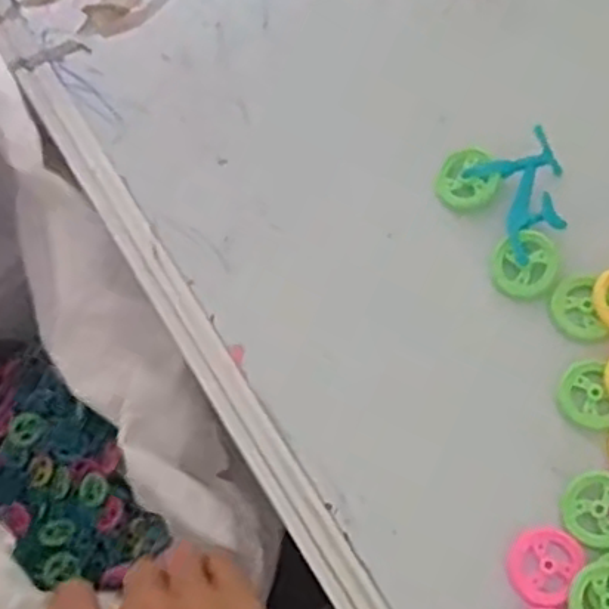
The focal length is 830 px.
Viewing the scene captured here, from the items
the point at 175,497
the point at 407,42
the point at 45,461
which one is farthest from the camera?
the point at 45,461

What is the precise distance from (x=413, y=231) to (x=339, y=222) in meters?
0.03

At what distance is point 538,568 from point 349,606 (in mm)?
75

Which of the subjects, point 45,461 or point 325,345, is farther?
point 45,461

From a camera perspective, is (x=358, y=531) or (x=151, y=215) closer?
(x=358, y=531)

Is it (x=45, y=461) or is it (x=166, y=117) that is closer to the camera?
(x=166, y=117)

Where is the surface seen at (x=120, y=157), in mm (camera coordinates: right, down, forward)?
(-86, -69, 413)

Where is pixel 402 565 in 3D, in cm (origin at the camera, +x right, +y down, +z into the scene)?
(4.0, 10.6, 32.9)

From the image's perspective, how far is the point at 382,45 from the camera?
41.6cm

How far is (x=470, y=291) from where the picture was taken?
14.11 inches

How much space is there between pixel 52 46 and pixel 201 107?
88 millimetres

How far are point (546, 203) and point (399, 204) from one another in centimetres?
6.6

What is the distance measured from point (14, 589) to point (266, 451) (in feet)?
0.42

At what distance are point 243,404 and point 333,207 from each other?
0.326ft

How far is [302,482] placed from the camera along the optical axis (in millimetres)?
341

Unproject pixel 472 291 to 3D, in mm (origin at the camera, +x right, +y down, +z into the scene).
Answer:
(74, -5, 358)

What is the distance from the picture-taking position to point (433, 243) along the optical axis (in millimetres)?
366

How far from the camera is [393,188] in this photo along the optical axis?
0.38 metres

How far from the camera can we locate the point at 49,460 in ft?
2.50

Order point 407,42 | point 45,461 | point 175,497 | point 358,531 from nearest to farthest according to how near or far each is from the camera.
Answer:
point 358,531, point 175,497, point 407,42, point 45,461

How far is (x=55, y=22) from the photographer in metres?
0.45

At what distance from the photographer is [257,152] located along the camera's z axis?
40.4 centimetres

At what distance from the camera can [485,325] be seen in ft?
1.17
